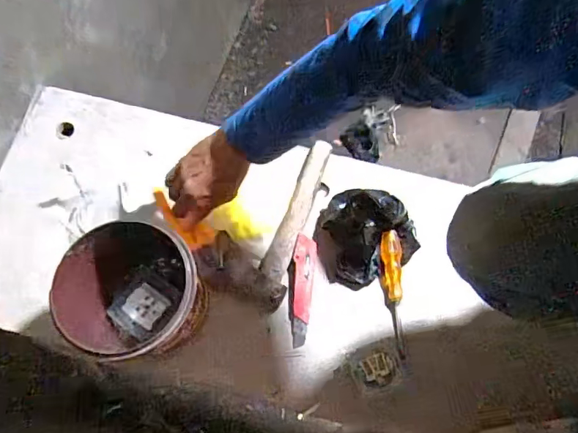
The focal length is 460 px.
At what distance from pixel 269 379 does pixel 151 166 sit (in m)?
0.390

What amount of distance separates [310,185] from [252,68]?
86.44 inches

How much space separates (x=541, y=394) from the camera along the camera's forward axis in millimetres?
611

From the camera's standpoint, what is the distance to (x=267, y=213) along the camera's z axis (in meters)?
0.726

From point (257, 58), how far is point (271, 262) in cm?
230.2

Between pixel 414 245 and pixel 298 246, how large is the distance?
0.587ft

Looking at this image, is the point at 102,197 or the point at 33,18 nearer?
the point at 102,197

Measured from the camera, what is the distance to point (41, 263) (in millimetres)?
744

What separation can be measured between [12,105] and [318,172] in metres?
0.907

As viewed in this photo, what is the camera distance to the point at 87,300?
57.2 cm

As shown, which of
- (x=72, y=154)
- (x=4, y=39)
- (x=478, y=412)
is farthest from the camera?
(x=4, y=39)

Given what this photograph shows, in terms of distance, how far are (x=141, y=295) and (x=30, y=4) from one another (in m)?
0.948

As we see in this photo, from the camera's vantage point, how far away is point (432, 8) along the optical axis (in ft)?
1.134

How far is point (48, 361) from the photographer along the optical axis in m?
0.758

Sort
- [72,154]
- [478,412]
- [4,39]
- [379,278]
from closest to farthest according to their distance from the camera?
1. [478,412]
2. [379,278]
3. [72,154]
4. [4,39]

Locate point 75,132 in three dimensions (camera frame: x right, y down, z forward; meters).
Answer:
(-0.358, -0.142, 0.812)

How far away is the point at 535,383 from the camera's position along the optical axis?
61.9 cm

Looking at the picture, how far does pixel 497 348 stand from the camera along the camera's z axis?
2.117 feet

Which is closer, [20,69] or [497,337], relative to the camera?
[497,337]

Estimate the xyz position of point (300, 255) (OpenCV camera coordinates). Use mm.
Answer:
(19, 60, 706)

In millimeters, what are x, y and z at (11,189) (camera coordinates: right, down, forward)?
(-447, -43, 786)

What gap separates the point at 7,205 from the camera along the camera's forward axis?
0.779 metres

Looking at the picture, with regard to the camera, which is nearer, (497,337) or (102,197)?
(497,337)
